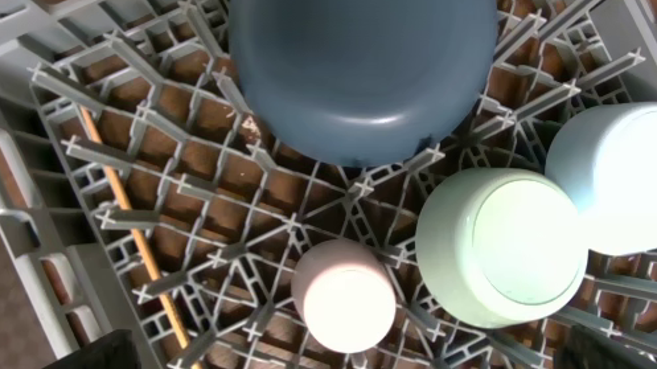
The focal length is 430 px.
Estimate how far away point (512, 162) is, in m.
0.363
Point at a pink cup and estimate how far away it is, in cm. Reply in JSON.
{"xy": [343, 294], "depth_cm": 26.3}
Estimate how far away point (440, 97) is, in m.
0.285
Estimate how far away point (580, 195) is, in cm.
30.2
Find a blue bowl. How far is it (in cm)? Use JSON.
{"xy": [364, 45], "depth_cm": 27.8}
